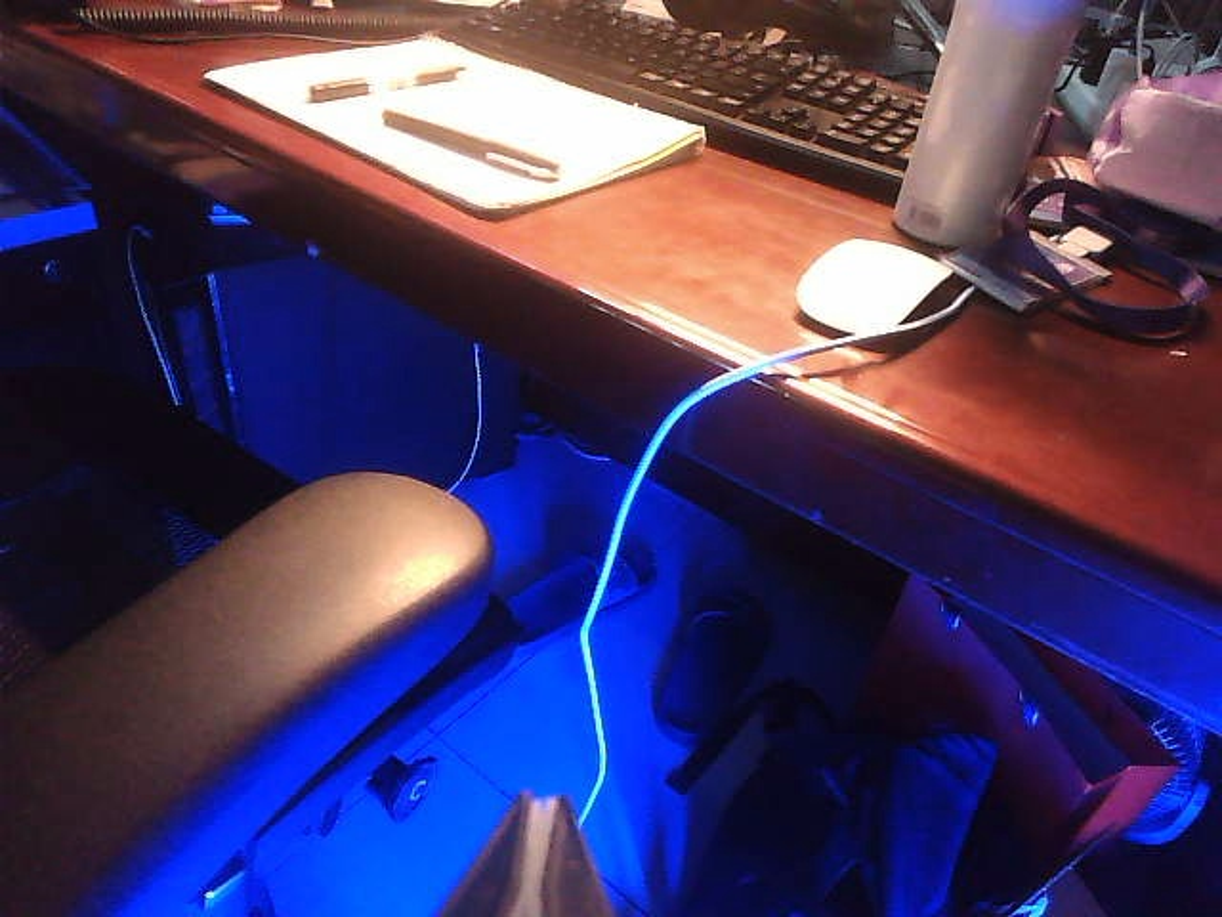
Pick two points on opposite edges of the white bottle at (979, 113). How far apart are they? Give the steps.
Actual size ~ 6.3 cm
Endpoints: (929, 98), (1037, 130)
Size in the image = sqrt((1037 - 929)**2 + (130 - 98)**2) = 113 px
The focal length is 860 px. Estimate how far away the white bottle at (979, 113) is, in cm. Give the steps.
Depth = focal length * actual size / size in the image = 860 * 6.3 / 113 = 47.9 cm
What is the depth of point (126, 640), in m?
0.291
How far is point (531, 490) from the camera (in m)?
1.537
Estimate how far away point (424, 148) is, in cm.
55.3
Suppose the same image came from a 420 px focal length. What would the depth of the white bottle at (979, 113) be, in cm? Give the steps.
Depth = focal length * actual size / size in the image = 420 * 6.3 / 113 = 23.4 cm
